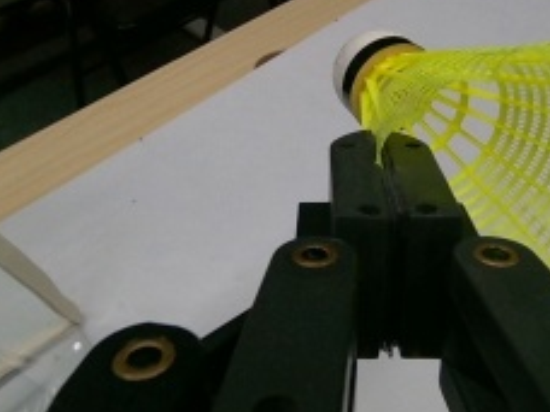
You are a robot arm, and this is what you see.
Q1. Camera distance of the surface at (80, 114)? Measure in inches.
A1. 17.6 in

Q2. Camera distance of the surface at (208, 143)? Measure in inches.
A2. 14.2 in

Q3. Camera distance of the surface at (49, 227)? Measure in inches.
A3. 12.9 in

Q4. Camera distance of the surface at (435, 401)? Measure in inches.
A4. 9.0 in

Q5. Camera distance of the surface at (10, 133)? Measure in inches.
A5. 60.4 in

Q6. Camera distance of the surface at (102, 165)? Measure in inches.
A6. 14.2 in

